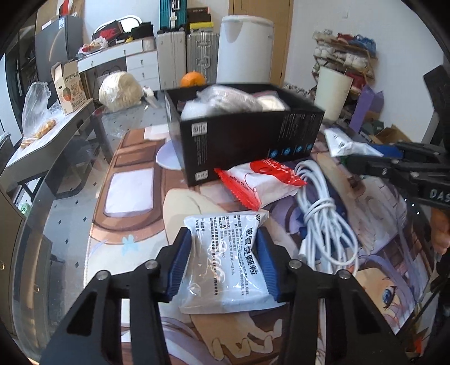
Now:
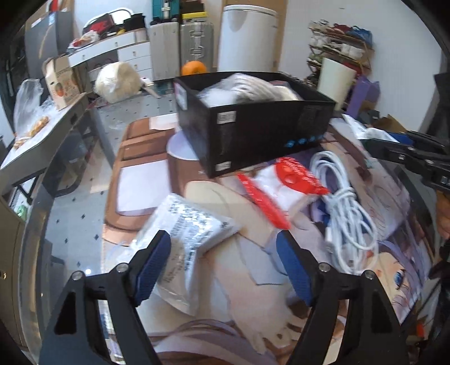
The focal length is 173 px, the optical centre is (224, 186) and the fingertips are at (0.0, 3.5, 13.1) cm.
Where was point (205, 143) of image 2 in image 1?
[182, 153]
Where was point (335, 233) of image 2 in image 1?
[310, 246]
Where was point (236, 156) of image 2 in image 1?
[213, 166]
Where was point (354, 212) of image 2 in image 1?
[333, 225]
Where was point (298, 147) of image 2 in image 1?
[282, 157]
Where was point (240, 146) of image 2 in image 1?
[217, 156]
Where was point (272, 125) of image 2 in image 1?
[250, 136]
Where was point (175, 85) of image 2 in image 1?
[165, 97]
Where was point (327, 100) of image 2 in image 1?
[314, 110]
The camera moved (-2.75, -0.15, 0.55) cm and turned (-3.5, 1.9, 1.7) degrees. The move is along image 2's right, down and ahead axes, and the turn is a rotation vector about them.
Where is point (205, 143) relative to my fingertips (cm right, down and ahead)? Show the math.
Match in image 1: (182, 153)
Lens distortion: small
With the camera's turn undone = (182, 153) rotated by (3.5, -1.9, -1.7) degrees = (174, 143)
Parallax in x = 174 - 205 = -31 px
Pixels from centre = 174 - 224 = -50 px
Depth = (focal length × move right - pixels from centre × move ahead) / parallax = (173 × (-2.75) - (-50) × 0.55) / (-31) = (-475.75 - (-27.5)) / (-31) = -448.25 / (-31) = 14.5 cm
Right of the camera ≈ -1.6 cm
Down from the camera ≈ -3.8 cm
From the fingertips = (right, down, depth) - fingertips = (-1.6, -3.8, 14.5) - (0.0, 3.5, 13.1) = (-1.6, -7.3, 1.4) cm
Between the fingers? no
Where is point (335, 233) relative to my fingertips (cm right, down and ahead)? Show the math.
Match in image 1: (310, 246)
Lens distortion: too large to triangulate
Depth by eye ≈ 11.7 cm
Right of the camera ≈ 9.1 cm
Down from the camera ≈ 3.8 cm
From the fingertips = (right, down, depth) - fingertips = (9.1, 3.8, 11.7) - (0.0, 3.5, 13.1) = (9.1, 0.3, -1.4) cm
Between the fingers? no
